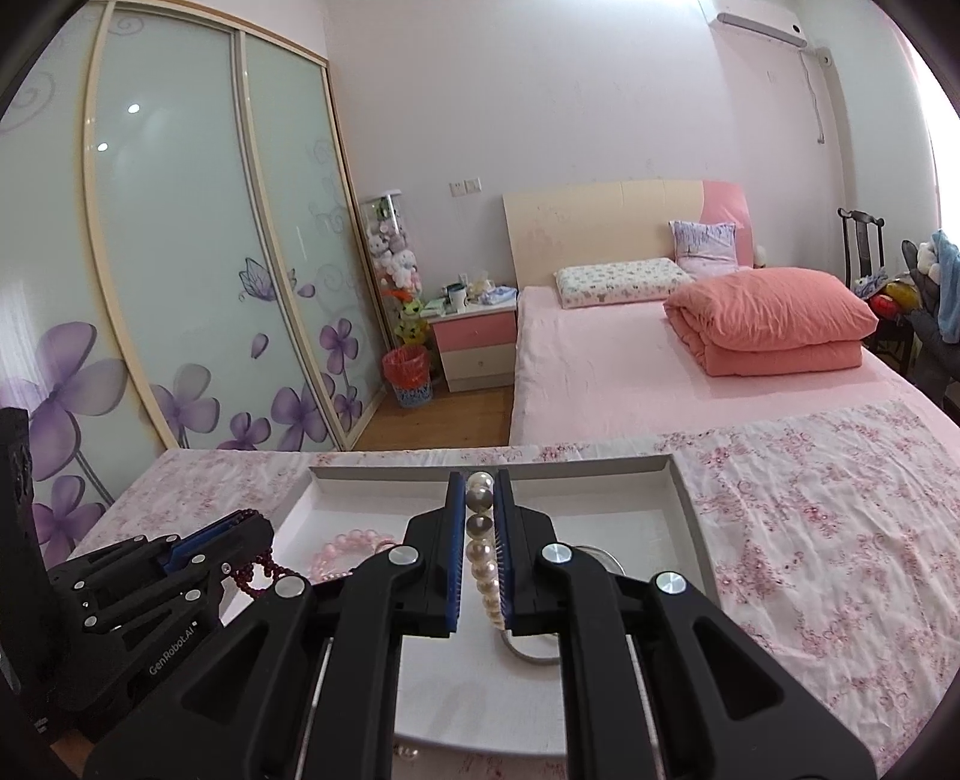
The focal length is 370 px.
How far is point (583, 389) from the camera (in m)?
1.025
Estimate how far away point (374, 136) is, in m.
1.761
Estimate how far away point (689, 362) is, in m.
1.027
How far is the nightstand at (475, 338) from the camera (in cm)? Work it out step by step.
Real size ≈ 45.5 cm
Endpoints: (471, 304), (481, 387)
Size in pixels = √((481 − 471)² + (387 − 304)²) = 84 px
Distance = focal length × real size / size in pixels = 370 × 45.5 / 84 = 200.4 cm
